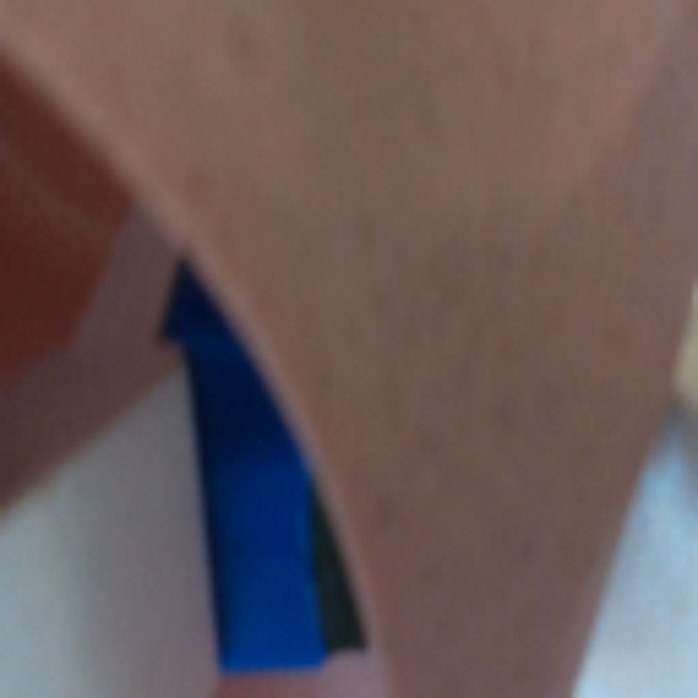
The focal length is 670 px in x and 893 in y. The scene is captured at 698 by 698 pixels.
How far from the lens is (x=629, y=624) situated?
231 millimetres

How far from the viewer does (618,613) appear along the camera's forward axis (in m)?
0.228

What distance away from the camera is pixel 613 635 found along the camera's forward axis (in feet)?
0.768

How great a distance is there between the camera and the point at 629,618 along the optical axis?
230 mm

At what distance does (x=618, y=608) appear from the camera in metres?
0.227
